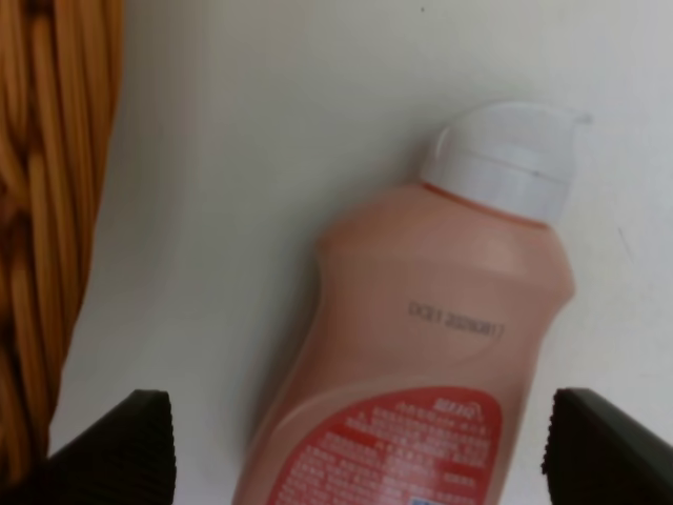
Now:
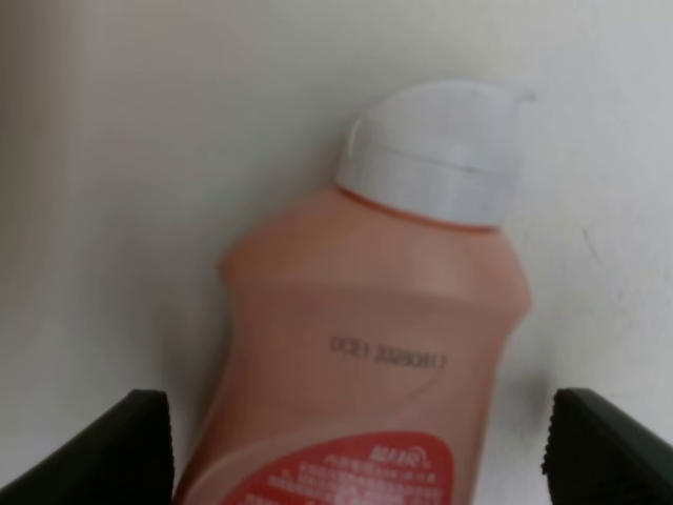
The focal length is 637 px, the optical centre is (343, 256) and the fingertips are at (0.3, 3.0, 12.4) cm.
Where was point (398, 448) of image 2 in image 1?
[458, 402]
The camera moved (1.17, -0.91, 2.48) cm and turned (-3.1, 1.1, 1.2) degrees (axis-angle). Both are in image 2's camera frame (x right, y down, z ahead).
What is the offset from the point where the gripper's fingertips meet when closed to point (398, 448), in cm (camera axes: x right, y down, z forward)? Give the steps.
In image 1: (458, 402)
Lens distortion: small
With the camera's turn undone = (458, 402) rotated by (3.1, -1.1, -1.2) degrees = (447, 363)
Parallax in y = 363 − 448 = -85 px
Pixels from centre = 363 − 256 = 107 px
Depth = (focal length × move down − pixels from centre × move ahead) / parallax = (637 × (-0.91) − 107 × 2.48) / (-85) = (-579.67 − 265.36) / (-85) = -845.03 / (-85) = 9.9 cm
Right of the camera = (x − centre x) × depth / focal length = (398 − 343) × 9.9 / 637 = 0.9 cm
Down from the camera = (y − centre y) × depth / focal length = (448 − 256) × 9.9 / 637 = 3.0 cm
Offset = (right, down, depth) − fingertips = (0.9, 3.0, 9.9) − (0.3, 3.0, 12.4) = (0.6, 0.0, -2.5) cm
Between the fingers? yes
